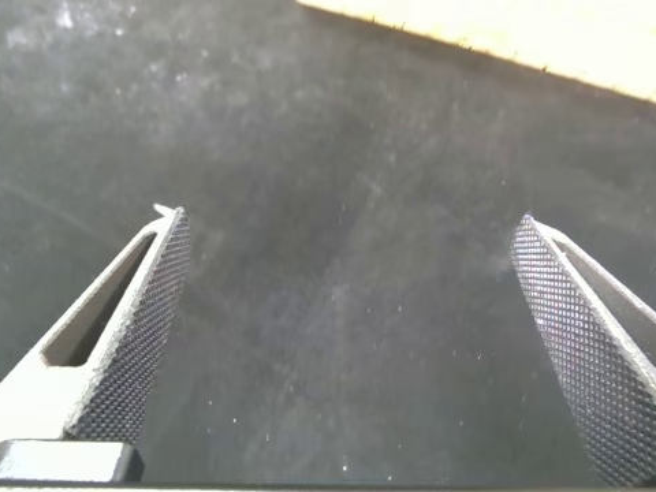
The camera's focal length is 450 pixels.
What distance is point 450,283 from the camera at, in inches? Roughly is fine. 12 in.
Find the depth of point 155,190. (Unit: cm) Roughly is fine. 34 cm.
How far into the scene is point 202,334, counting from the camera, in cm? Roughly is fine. 29 cm.
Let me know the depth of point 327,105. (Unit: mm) 384 mm.
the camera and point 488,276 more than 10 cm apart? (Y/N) Y.
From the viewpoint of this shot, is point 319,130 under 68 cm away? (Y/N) Y.
